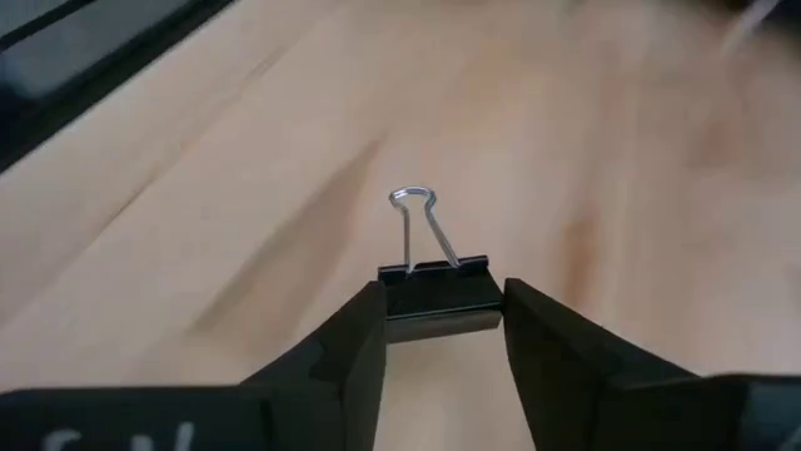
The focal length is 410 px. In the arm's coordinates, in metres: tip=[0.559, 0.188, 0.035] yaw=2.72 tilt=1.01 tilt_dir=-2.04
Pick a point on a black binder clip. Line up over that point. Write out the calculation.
Black binder clip: pixel (443, 293)
Spot straight below the gripper: (447, 295)
Offset right in the image ≈ 0.000 m
Offset up in the image ≈ 0.001 m
Image right, in the arm's axes = (cos(yaw), sin(yaw)) = (cos(2.72), sin(2.72)) = (-0.912, 0.409)
Image up, in the arm's axes = (-sin(yaw), cos(yaw)) = (-0.409, -0.912)
Move = offset right * image right + offset up * image up = 0.000 * (-0.912, 0.409) + 0.001 * (-0.409, -0.912) = (0.000, -0.001) m
New position = tip + move = (0.559, 0.188) + (0.000, -0.001) = (0.559, 0.187) m
Distance to move = sqrt(0.000^2 + (-0.001)^2) = 0.001 m
Already lined up (within 0.02 m)? 0.001 < 0.02, so yes
